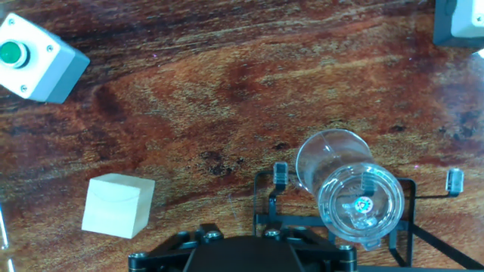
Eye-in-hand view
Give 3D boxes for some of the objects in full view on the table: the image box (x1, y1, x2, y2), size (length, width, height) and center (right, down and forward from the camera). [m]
- white cube block: [82, 174, 154, 239]; [0.062, 0.062, 0.063]; [-0.144, 0.080, 0.416] m

